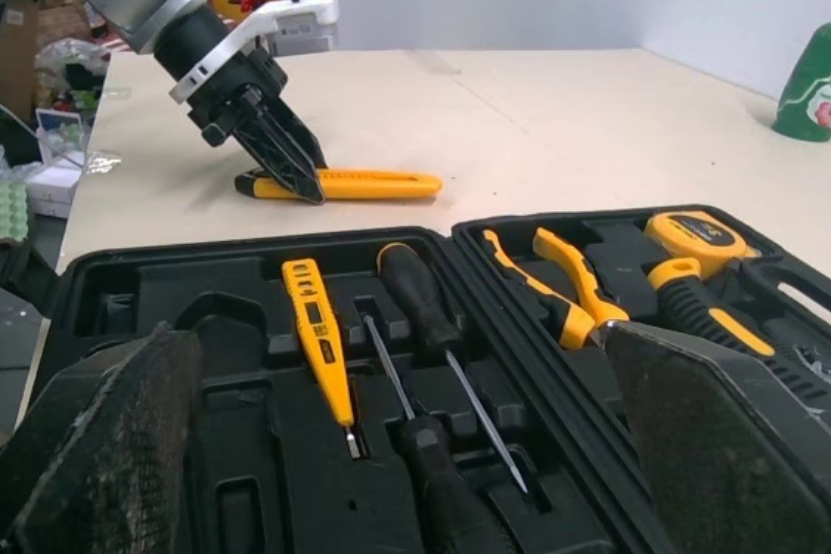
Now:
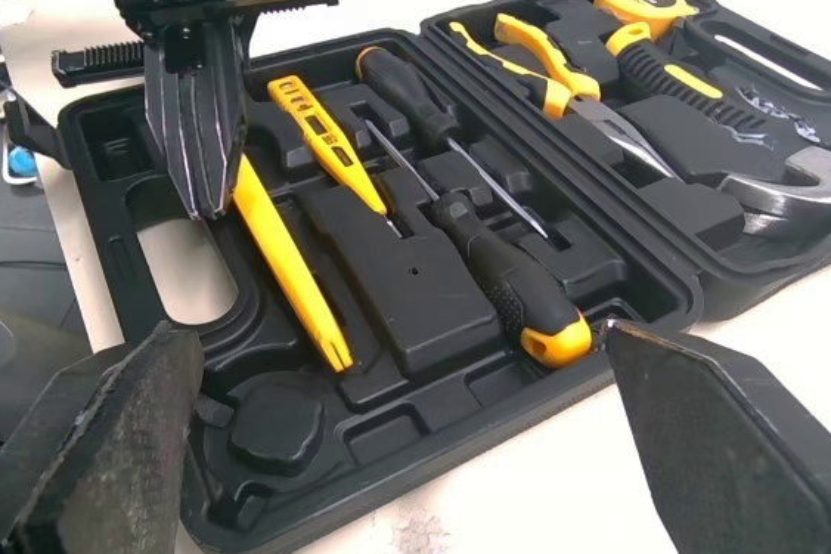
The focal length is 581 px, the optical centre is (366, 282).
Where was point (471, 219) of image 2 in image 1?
[438, 452]
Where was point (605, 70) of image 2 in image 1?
[641, 303]
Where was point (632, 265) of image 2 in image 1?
[623, 552]
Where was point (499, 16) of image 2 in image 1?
[539, 231]
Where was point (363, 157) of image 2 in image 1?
[351, 355]
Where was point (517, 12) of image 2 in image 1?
[558, 229]
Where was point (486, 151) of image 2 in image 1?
[484, 372]
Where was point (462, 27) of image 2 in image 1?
[495, 236]
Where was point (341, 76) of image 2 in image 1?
[359, 266]
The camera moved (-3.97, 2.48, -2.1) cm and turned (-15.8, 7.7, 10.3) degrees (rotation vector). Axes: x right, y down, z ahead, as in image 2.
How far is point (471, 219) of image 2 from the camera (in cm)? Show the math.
Match in image 1: (438, 452)
Lens distortion: small
Without the rotation = (438, 452) rotated by (15.8, -7.7, -10.3) degrees = (372, 279)
Shift in x = 372 - 471 = -99 px
Pixels from centre = 372 - 366 = 6 px
Depth = (focal length × move right - pixels from centre × move ahead) / shift = (581 × (-3.97) - 6 × (-2.1)) / (-99) = (-2306.57 - (-12.6)) / (-99) = -2293.97 / (-99) = 23.2 cm
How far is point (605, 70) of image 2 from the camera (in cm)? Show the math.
Match in image 1: (641, 303)
Lens distortion: small
Without the rotation = (641, 303) rotated by (15.8, -7.7, -10.3) degrees = (544, 101)
Shift in x = 544 - 605 = -61 px
Pixels from centre = 544 - 366 = 178 px
Depth = (focal length × move right - pixels from centre × move ahead) / shift = (581 × (-3.97) - 178 × (-2.1)) / (-61) = (-2306.57 - (-373.8)) / (-61) = -1932.77 / (-61) = 31.7 cm
